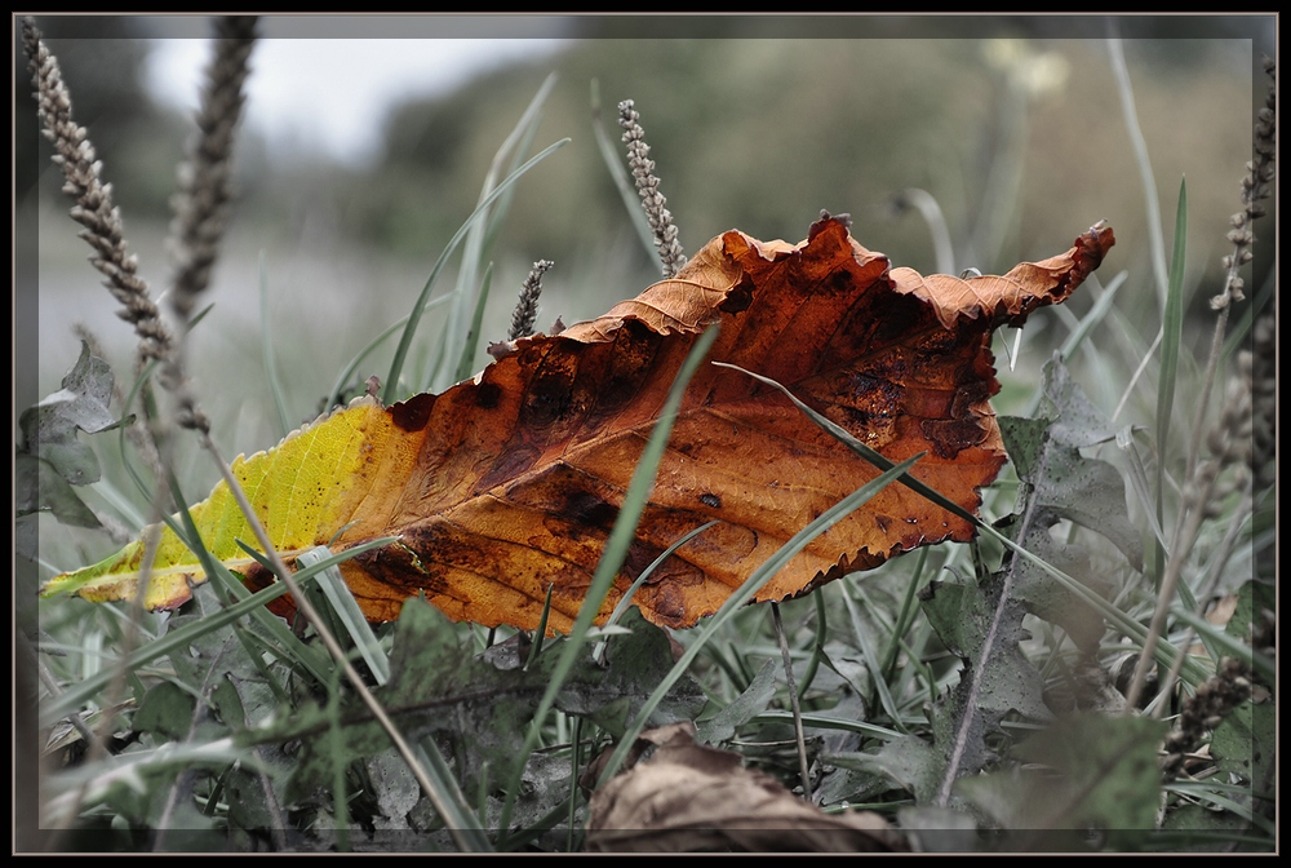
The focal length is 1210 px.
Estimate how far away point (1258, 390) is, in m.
0.127
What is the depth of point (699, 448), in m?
0.177
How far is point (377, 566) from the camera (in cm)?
17.6
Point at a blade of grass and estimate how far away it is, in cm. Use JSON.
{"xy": [611, 559], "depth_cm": 13.6}
